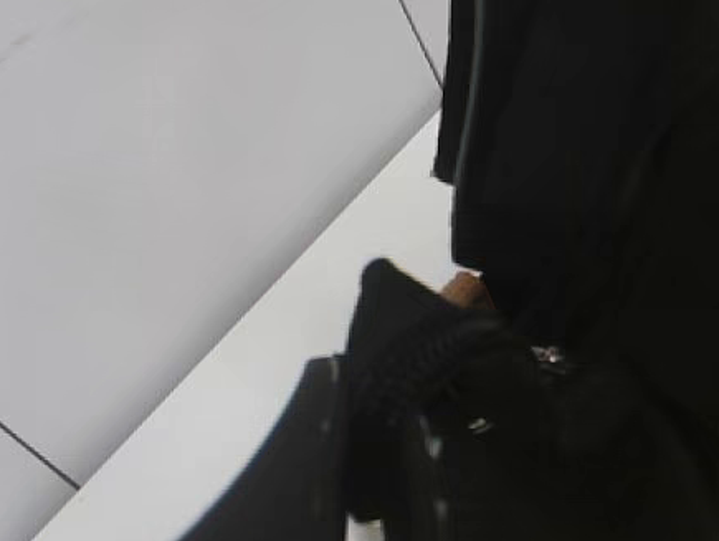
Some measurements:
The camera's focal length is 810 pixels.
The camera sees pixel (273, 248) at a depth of 0.590 metres.
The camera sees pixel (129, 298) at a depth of 0.549 metres.
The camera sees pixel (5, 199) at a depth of 0.471 metres.
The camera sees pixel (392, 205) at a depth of 0.566 metres.
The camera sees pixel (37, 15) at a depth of 0.436 metres.
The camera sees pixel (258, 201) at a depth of 0.590 metres.
